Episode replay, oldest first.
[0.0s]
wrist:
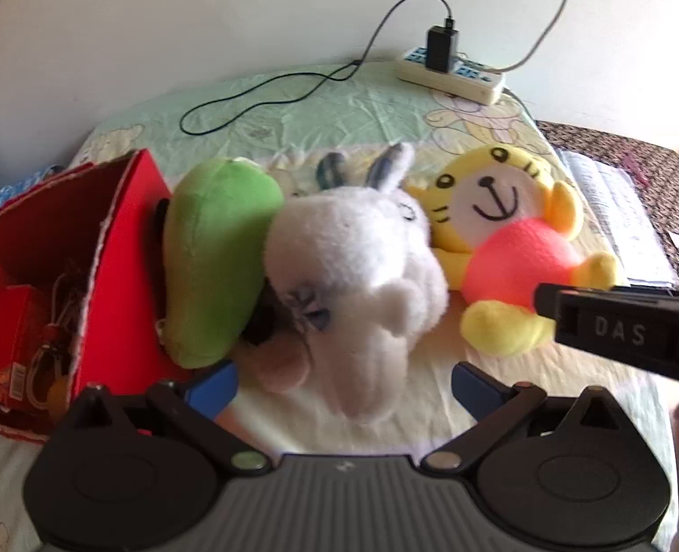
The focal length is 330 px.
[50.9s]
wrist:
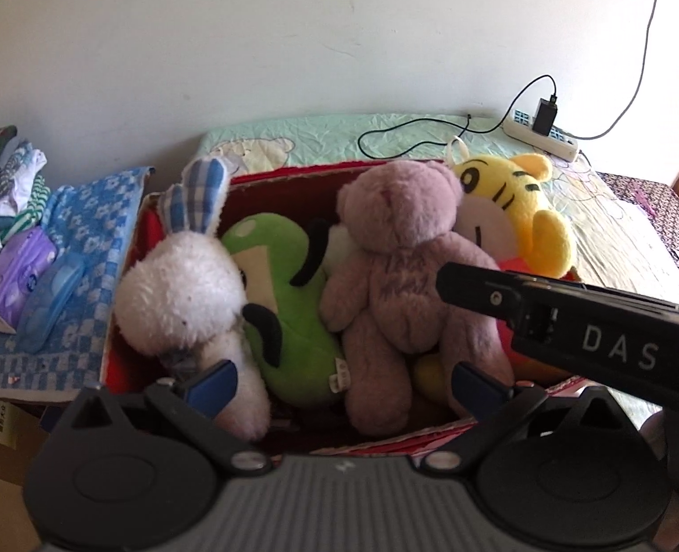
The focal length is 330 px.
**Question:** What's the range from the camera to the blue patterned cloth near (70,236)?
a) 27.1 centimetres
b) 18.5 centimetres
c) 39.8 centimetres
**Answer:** c

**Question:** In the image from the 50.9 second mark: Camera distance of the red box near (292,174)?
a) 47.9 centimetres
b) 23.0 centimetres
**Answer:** b

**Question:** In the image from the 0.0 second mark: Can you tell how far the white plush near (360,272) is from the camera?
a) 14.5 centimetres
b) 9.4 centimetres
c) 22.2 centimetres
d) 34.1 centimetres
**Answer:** a

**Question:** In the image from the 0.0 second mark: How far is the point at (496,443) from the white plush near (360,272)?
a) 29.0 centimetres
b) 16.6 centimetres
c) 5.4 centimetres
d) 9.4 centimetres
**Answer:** d

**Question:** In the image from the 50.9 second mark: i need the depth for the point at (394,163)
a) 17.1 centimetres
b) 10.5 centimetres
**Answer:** a

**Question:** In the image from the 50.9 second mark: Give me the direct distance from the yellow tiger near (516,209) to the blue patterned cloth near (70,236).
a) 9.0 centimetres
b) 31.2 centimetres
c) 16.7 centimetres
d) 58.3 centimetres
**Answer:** d

